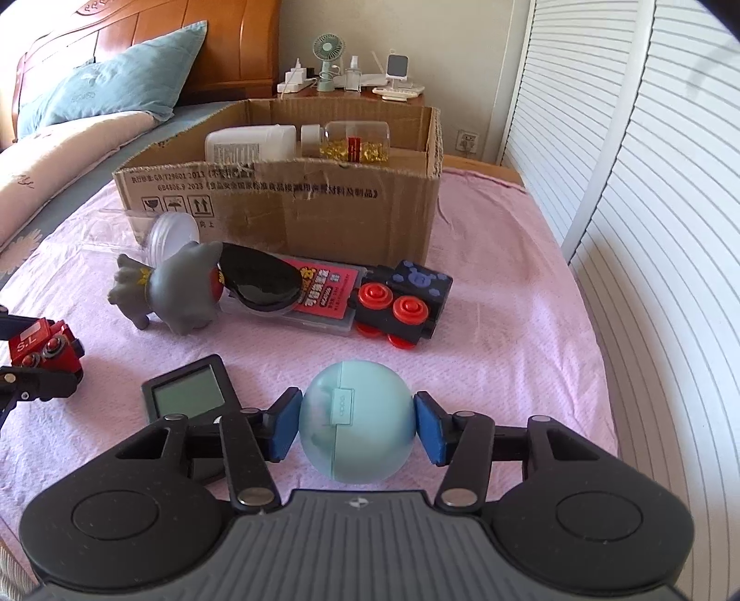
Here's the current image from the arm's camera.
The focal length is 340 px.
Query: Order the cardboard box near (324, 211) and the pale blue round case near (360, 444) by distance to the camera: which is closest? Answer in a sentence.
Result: Between the cardboard box near (324, 211) and the pale blue round case near (360, 444), the one closer to the camera is the pale blue round case.
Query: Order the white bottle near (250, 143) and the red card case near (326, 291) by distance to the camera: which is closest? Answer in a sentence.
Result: Between the white bottle near (250, 143) and the red card case near (326, 291), the one closer to the camera is the red card case.
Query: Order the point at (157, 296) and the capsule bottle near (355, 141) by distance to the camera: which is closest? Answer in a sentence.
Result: Between the point at (157, 296) and the capsule bottle near (355, 141), the one closer to the camera is the point at (157, 296).
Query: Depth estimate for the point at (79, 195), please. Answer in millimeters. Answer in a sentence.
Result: The point at (79, 195) has a depth from the camera of 524 mm.
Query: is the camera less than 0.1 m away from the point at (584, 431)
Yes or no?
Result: no
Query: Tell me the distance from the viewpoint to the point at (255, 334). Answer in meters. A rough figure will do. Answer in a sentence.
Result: From the viewpoint of this photo, the point at (255, 334) is 0.21 m away.
